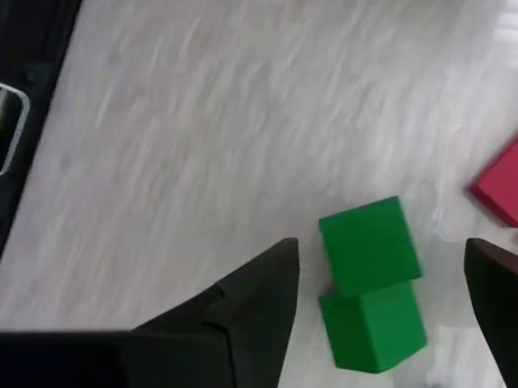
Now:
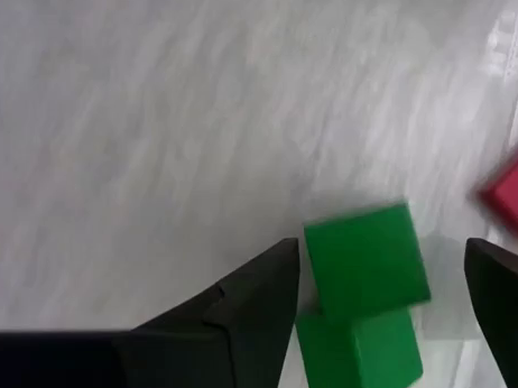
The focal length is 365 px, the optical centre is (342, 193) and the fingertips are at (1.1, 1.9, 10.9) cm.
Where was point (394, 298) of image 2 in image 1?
[396, 277]
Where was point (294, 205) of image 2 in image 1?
[312, 207]
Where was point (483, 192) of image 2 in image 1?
[472, 187]
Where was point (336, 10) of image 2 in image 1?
[341, 42]
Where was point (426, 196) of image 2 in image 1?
[423, 194]
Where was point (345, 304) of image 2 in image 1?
[353, 279]
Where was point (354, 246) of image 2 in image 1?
[357, 235]
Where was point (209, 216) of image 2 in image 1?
[244, 218]
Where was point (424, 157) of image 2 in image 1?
[419, 161]
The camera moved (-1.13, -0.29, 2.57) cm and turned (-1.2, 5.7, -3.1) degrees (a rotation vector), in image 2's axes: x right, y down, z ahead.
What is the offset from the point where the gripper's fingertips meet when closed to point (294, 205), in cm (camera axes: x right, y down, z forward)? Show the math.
Match in image 1: (312, 207)
Lens distortion: small
With the camera's turn undone = (312, 207) rotated by (1.2, -5.7, 3.1) degrees = (275, 197)
Disparity in x = 275 − 294 = -19 px
Pixels from centre = 275 − 342 = -67 px
Depth = (focal length × move right − pixels from centre × move ahead) ÷ disparity = (365 × (-1.13) − (-67) × 2.57) ÷ (-19) = (-412.45 − (-172.19)) ÷ (-19) = -240.26 ÷ (-19) = 12.6 cm
Right of the camera = (x − centre x) × depth ÷ focal length = (294 − 342) × 12.6 ÷ 365 = -1.7 cm
Down from the camera = (y − centre y) × depth ÷ focal length = (205 − 193) × 12.6 ÷ 365 = 0.4 cm
Offset = (right, down, depth) − fingertips = (-1.7, 0.4, 12.6) − (1.1, 1.9, 10.9) = (-2.8, -1.5, 1.7) cm
Between the fingers? no
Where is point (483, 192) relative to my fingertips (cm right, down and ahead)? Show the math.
Match in image 1: (472, 187)
Lens distortion: small
With the camera's turn undone = (472, 187) rotated by (1.2, -5.7, 3.1) degrees = (433, 186)
Disparity in x = 433 − 483 = -50 px
Pixels from centre = 433 − 342 = 91 px
Depth = (focal length × move right − pixels from centre × move ahead) ÷ disparity = (365 × (-1.13) − 91 × 2.57) ÷ (-50) = (-412.45 − 233.87) ÷ (-50) = -646.32 ÷ (-50) = 12.9 cm
Right of the camera = (x − centre x) × depth ÷ focal length = (483 − 342) × 12.9 ÷ 365 = 5.0 cm
Down from the camera = (y − centre y) × depth ÷ focal length = (192 − 193) × 12.9 ÷ 365 = 0.0 cm
Offset = (right, down, depth) − fingertips = (5.0, 0.0, 12.9) − (1.1, 1.9, 10.9) = (3.9, -1.9, 2.0) cm
Between the fingers? no
